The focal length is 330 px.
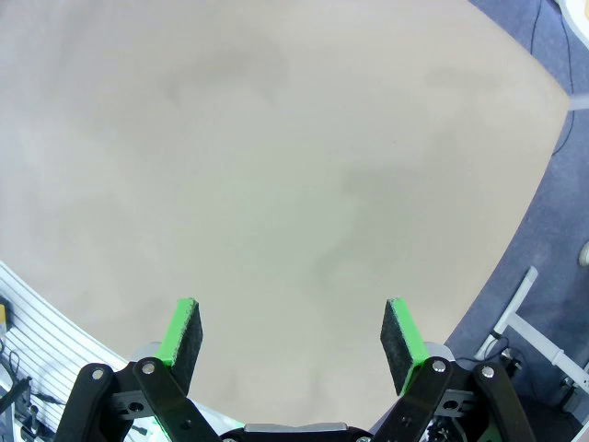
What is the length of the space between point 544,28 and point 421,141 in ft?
5.38

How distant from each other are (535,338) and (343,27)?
141.9 centimetres

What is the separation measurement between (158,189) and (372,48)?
0.28 metres

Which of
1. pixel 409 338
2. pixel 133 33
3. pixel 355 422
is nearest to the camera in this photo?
pixel 409 338

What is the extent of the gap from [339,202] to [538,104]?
0.30 meters

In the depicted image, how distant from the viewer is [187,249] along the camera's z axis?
0.35 metres

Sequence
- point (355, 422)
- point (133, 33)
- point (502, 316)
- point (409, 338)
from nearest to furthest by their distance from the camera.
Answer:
point (409, 338) → point (133, 33) → point (355, 422) → point (502, 316)

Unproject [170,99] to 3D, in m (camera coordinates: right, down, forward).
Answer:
(-0.137, -0.140, 0.325)

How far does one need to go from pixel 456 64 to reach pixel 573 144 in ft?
4.94

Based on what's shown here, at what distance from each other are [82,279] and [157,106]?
0.24 m

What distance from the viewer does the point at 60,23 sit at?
0.30 meters

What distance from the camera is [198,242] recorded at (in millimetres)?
352

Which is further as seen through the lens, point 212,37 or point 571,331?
point 571,331

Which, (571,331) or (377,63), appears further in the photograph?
(571,331)

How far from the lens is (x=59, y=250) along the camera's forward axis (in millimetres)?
354

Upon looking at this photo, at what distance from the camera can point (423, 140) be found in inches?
13.19

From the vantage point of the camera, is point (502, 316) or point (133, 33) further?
point (502, 316)

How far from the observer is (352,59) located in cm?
31.9

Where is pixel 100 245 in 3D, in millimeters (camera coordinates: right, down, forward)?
(-237, 20, 352)

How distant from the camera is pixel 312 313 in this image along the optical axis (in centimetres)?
36.8

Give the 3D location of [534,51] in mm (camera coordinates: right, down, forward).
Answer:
(1152, -859, 1131)

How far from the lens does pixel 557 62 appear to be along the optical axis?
44.46 inches

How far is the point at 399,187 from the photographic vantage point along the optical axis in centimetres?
34.4
